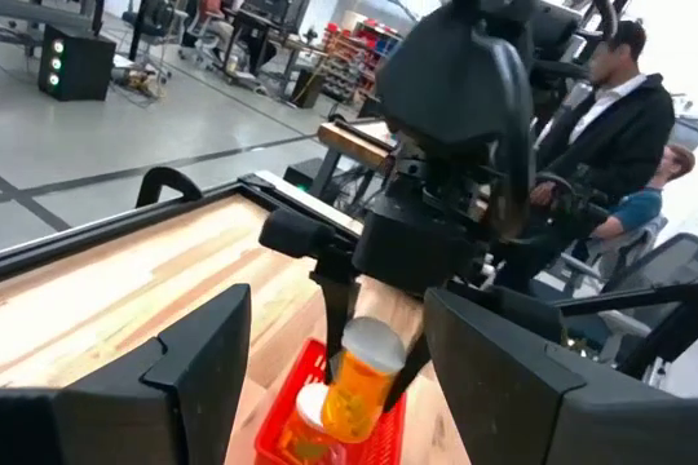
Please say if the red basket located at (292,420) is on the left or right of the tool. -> Left.
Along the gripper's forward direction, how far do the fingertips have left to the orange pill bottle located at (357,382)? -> 4.6 inches.
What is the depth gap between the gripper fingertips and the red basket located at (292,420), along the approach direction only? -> 6.5 inches.
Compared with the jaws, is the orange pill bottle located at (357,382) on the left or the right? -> Right.
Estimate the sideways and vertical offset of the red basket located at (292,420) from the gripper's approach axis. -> Left 0.8 inches / down 7.7 inches.
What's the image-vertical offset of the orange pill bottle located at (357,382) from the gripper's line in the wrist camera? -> Down 4.7 inches.
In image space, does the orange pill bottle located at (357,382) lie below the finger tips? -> Yes.
